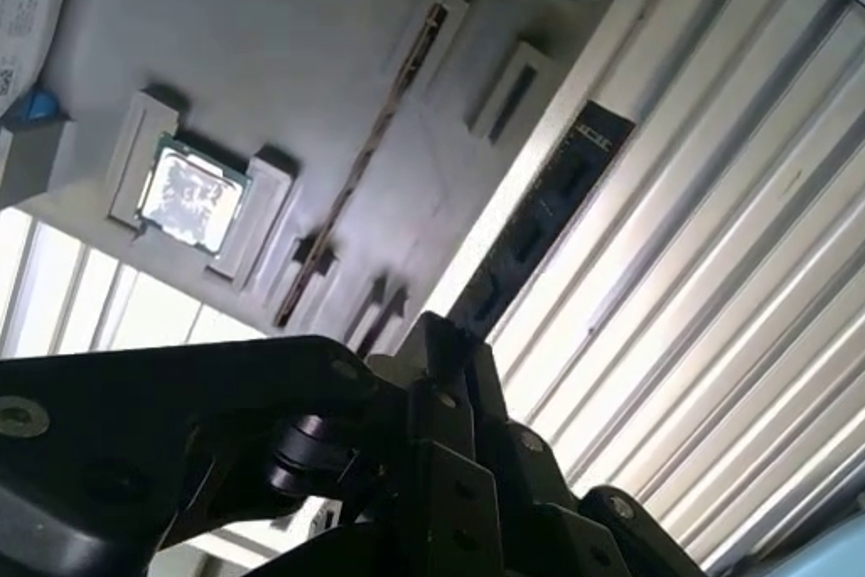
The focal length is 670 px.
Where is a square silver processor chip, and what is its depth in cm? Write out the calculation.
Location: (194, 194)
Opposite edges: (149, 178), (233, 217)
Size in the image = √((233 - 149)² + (217 - 178)²) = 93 px
Actual size ≈ 3.5 cm
Distance = focal length · actual size / size in the image = 670 · 3.5 / 93 = 25.2 cm
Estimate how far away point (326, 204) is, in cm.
27.2
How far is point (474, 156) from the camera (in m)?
0.262
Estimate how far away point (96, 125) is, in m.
0.259
